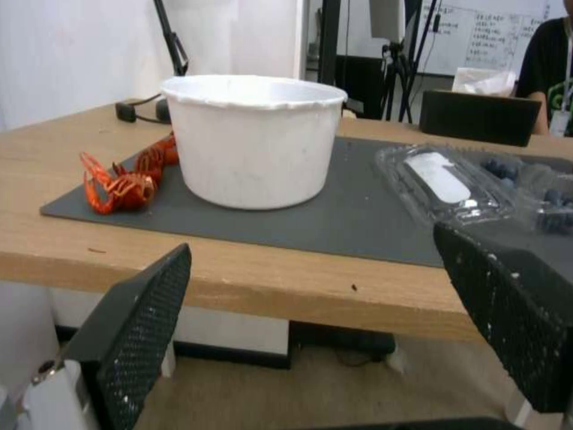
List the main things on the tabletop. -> White bowl, red crayfish, clear plastic containers, dark fruit, grey mat, black box
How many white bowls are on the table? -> One
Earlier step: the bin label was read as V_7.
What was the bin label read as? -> V_7
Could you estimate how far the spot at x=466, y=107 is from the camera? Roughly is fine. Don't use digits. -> Sixty-seven centimetres.
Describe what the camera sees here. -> A wooden table with a dark grey mat holds a white bowl, some red crayfish and clear plastic containers with dark round fruit in them. Two black gripper fingers reach in from the lower corners. Behind the table are a whiteboard with writing, a black stand and part of a person in a dark shirt.
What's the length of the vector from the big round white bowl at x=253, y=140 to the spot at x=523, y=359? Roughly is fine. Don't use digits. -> Twenty-four centimetres.
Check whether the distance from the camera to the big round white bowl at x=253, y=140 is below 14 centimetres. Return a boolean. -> False
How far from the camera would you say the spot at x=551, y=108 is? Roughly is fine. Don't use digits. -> One hundred sixty-three centimetres.
